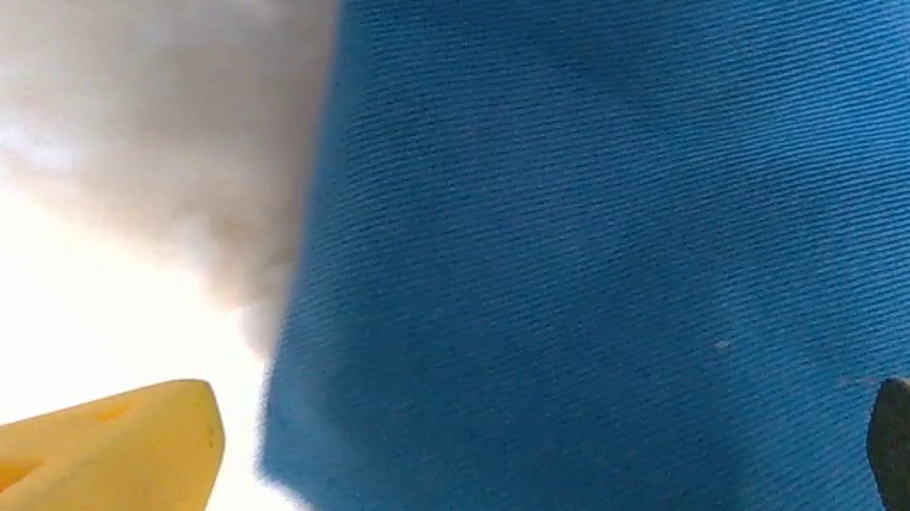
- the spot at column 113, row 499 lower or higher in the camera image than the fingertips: lower
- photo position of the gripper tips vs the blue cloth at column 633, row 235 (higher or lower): lower
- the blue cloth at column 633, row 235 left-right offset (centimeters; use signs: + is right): +1.7
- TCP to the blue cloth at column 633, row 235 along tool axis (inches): 1.7
